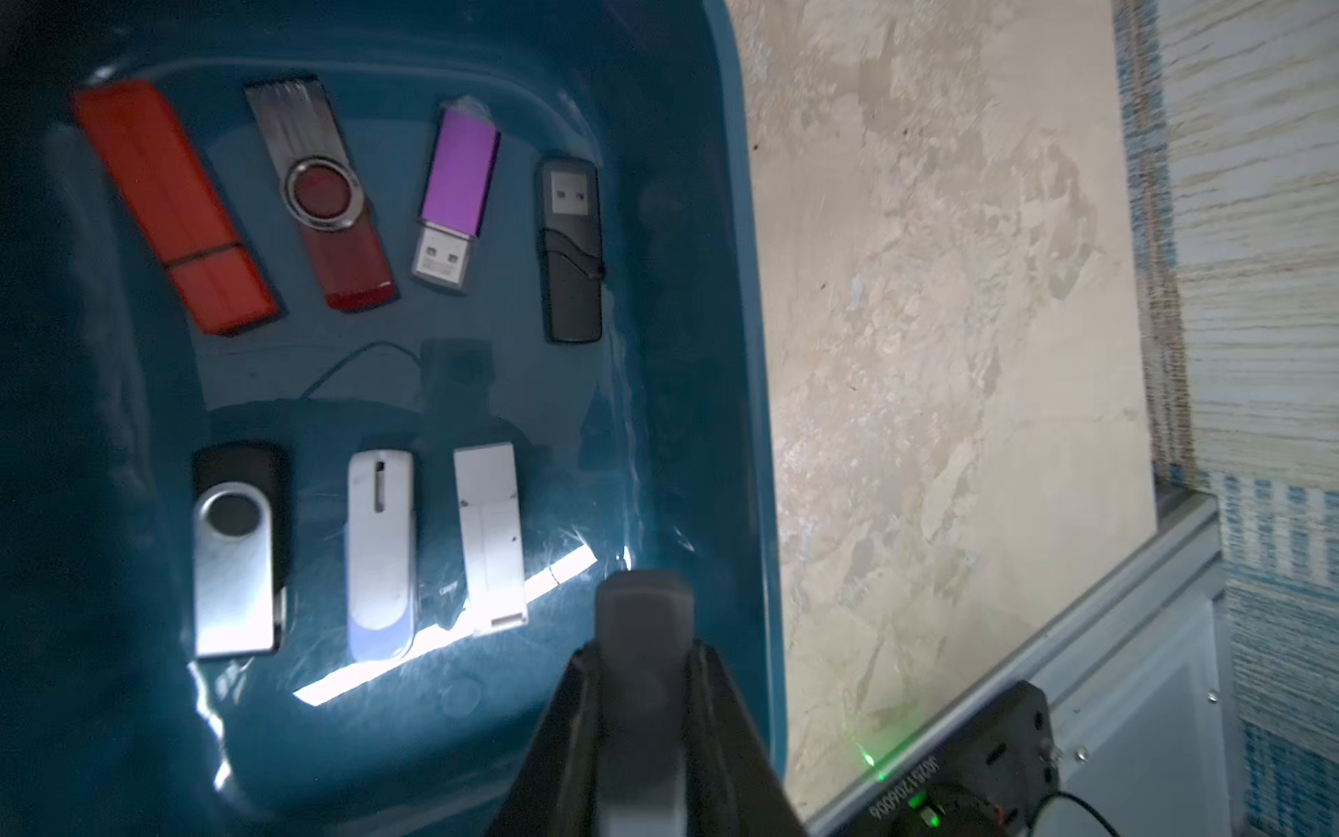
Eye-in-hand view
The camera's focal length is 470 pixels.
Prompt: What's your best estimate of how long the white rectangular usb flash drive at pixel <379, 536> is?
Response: 57 mm.

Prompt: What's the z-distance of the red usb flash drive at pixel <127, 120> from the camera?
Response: 109 mm.

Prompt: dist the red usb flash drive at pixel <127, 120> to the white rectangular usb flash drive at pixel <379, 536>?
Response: 110 mm.

